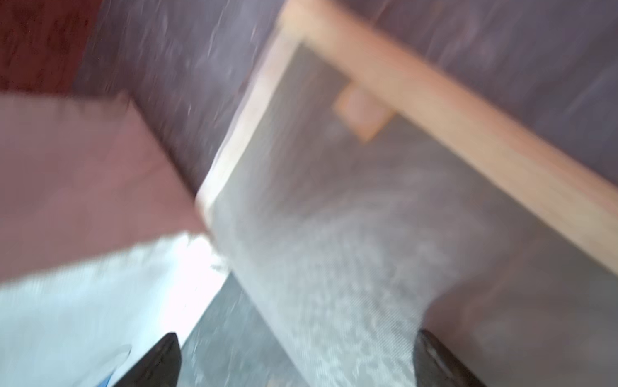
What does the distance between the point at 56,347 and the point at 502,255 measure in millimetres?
174

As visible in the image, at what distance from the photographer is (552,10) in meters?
0.08

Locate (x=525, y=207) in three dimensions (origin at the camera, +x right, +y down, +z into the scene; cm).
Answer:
(6.2, 0.4, 8.4)

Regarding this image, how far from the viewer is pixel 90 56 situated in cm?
24.3

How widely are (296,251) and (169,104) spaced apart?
12.5 cm

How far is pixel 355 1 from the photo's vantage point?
0.11 metres

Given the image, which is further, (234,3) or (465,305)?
(234,3)

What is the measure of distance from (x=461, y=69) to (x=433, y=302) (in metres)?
0.07

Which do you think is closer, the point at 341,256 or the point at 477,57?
the point at 477,57

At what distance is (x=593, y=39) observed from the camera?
0.07m

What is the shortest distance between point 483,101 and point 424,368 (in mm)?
79

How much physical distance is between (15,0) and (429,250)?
336 millimetres

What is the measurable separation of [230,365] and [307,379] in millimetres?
55

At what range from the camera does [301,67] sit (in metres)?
0.12

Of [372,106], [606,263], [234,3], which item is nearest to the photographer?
[606,263]

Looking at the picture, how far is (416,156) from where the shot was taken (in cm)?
9.9

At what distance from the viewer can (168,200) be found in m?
0.15

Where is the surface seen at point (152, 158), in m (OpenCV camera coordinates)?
(-0.099, -0.021, 0.170)

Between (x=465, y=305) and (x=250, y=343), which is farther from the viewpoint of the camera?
(x=250, y=343)

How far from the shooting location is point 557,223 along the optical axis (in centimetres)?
8.0

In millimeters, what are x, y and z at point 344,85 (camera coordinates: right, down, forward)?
(14, -39, 111)

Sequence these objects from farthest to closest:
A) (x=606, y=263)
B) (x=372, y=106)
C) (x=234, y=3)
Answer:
(x=234, y=3), (x=372, y=106), (x=606, y=263)

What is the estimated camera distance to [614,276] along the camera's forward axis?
0.247ft
